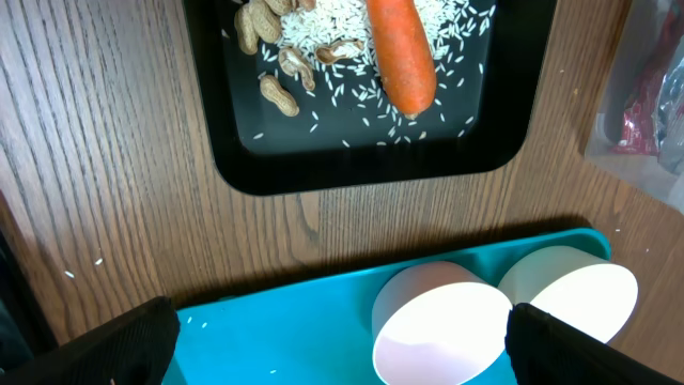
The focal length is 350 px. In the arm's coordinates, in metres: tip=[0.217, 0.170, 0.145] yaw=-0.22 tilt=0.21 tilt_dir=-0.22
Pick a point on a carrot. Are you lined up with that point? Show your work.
Carrot: pixel (402, 47)
Where the gripper would land: (294, 146)
Error right in the picture: about 0.059 m
Error up in the picture: about 0.061 m
Picture right, in the arm's axes = (cos(yaw), sin(yaw)) = (cos(-0.22), sin(-0.22)) = (0.976, -0.218)
Picture up, in the arm's axes = (-sin(yaw), cos(yaw)) = (0.218, 0.976)
Move = error right * picture right + error up * picture up = 0.059 * (0.976, -0.218) + 0.061 * (0.218, 0.976) = (0.071, 0.047) m
New position = tip + move = (0.217, 0.170) + (0.071, 0.047) = (0.288, 0.217) m
Length of the move = sqrt(0.071^2 + 0.047^2) = 0.085 m
Lined up (within 0.02 m)? 0.085 >= 0.02, so no
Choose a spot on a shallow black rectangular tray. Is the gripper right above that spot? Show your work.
Shallow black rectangular tray: pixel (302, 160)
Where the gripper would land: (294, 146)
Error right in the picture: about 0.005 m
Error up in the picture: about -0.009 m
Picture right, in the arm's axes = (cos(yaw), sin(yaw)) = (cos(-0.22), sin(-0.22)) = (0.976, -0.218)
Picture up, in the arm's axes = (-sin(yaw), cos(yaw)) = (0.218, 0.976)
Move = error right * picture right + error up * picture up = 0.005 * (0.976, -0.218) + (-0.009) * (0.218, 0.976) = (0.003, -0.010) m
New position = tip + move = (0.217, 0.170) + (0.003, -0.010) = (0.220, 0.160) m
Length of the move = sqrt(0.003^2 + (-0.010)^2) = 0.010 m
Lined up (within 0.02 m)? 0.010 < 0.02, so yes
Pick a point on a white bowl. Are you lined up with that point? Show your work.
White bowl: pixel (578, 287)
Where the gripper would land: (294, 146)
Error right in the picture: about 0.220 m
Error up in the picture: about -0.118 m
Picture right, in the arm's axes = (cos(yaw), sin(yaw)) = (cos(-0.22), sin(-0.22)) = (0.976, -0.218)
Picture up, in the arm's axes = (-sin(yaw), cos(yaw)) = (0.218, 0.976)
Move = error right * picture right + error up * picture up = 0.220 * (0.976, -0.218) + (-0.118) * (0.218, 0.976) = (0.189, -0.163) m
New position = tip + move = (0.217, 0.170) + (0.189, -0.163) = (0.406, 0.007) m
Length of the move = sqrt(0.189^2 + (-0.163)^2) = 0.250 m
Lined up (within 0.02 m)? 0.250 >= 0.02, so no
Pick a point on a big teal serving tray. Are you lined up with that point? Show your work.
Big teal serving tray: pixel (285, 335)
Where the gripper would land: (294, 146)
Error right in the picture: about -0.016 m
Error up in the picture: about -0.171 m
Picture right, in the arm's axes = (cos(yaw), sin(yaw)) = (cos(-0.22), sin(-0.22)) = (0.976, -0.218)
Picture up, in the arm's axes = (-sin(yaw), cos(yaw)) = (0.218, 0.976)
Move = error right * picture right + error up * picture up = -0.016 * (0.976, -0.218) + (-0.171) * (0.218, 0.976) = (-0.053, -0.163) m
New position = tip + move = (0.217, 0.170) + (-0.053, -0.163) = (0.164, 0.007) m
Length of the move = sqrt((-0.053)^2 + (-0.163)^2) = 0.171 m
Lined up (within 0.02 m)? 0.171 >= 0.02, so no
